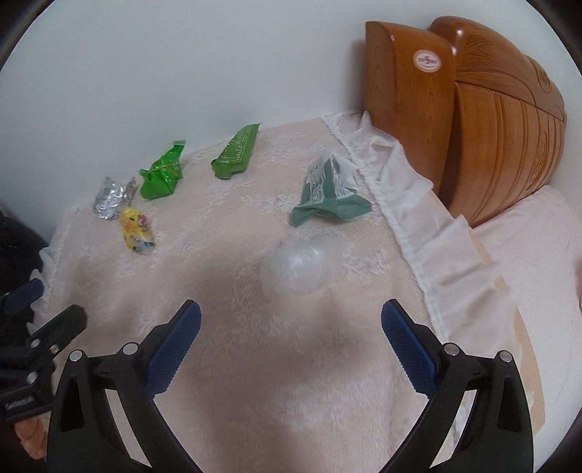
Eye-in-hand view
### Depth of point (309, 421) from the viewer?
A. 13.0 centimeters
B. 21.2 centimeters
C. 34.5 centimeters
A

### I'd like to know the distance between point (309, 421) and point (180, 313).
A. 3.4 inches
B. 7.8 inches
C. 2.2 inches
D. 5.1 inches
D

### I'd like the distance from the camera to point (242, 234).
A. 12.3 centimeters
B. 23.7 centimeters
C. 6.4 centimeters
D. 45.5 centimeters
B

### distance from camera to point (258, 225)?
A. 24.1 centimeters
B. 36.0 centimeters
A

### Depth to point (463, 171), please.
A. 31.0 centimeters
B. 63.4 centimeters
A

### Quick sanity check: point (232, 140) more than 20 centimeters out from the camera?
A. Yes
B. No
A

